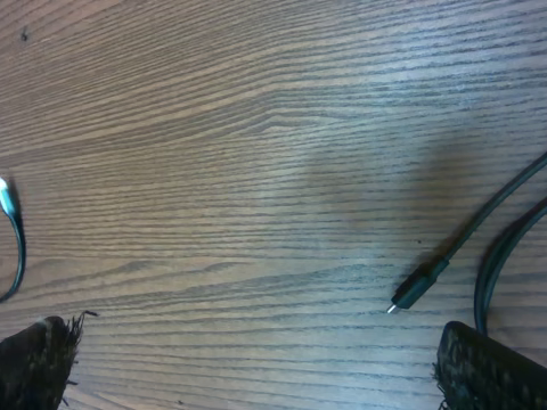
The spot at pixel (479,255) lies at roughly 18.6 cm from the camera.
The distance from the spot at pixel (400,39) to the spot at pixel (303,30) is 5.1 cm.
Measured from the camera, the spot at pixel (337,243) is 21.2 cm away.
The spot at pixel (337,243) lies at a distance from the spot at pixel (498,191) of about 8.3 cm.
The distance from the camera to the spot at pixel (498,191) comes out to 17.8 cm.
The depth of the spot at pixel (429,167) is 18.8 cm.
